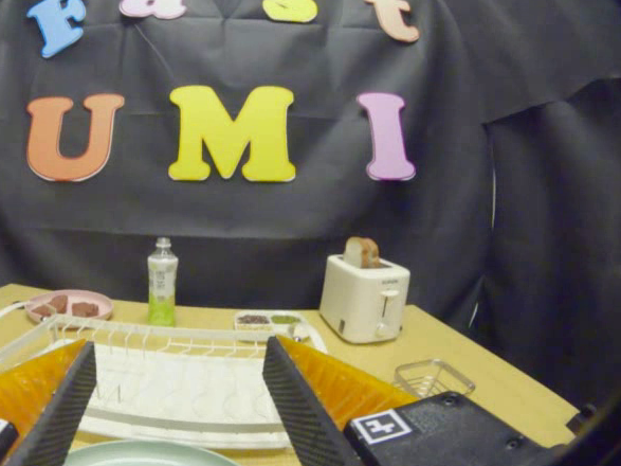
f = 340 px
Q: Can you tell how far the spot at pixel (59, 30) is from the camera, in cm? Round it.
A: 72 centimeters.
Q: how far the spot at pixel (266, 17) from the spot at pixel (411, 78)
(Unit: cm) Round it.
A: 53 centimeters.
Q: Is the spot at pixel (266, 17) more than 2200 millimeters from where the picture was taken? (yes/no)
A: No.
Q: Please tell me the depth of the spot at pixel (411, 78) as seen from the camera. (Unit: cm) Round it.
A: 100 centimeters.
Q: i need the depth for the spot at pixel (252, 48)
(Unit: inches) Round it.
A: 36 inches.
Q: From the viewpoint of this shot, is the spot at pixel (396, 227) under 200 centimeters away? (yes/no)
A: Yes.
